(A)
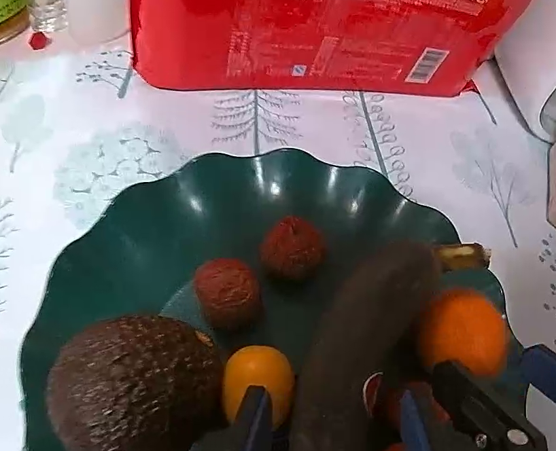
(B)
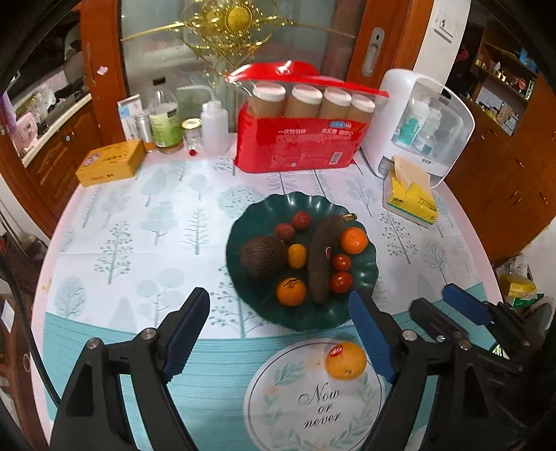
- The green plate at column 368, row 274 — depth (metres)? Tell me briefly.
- 0.32 m, roughly.
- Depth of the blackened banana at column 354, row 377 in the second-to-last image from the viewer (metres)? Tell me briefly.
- Close to 0.15 m.
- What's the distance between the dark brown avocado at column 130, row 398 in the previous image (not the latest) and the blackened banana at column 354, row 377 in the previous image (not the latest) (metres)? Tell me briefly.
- Best guess: 0.08 m.
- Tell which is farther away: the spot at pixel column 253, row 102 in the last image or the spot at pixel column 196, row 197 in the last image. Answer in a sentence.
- It would be the spot at pixel column 196, row 197 in the last image.
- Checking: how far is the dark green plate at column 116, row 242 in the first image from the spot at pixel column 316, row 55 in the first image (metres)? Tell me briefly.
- The distance is about 0.18 m.
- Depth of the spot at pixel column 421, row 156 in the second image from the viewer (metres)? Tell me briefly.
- I'd estimate 0.40 m.
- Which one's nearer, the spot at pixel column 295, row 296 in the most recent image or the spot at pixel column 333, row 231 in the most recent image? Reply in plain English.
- The spot at pixel column 295, row 296 in the most recent image.
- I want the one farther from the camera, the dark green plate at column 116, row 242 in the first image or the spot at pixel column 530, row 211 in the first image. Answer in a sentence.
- The spot at pixel column 530, row 211 in the first image is the more distant one.
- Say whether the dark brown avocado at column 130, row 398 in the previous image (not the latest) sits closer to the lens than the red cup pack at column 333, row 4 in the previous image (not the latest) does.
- Yes
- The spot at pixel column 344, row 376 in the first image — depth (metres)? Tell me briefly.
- That's 0.15 m.
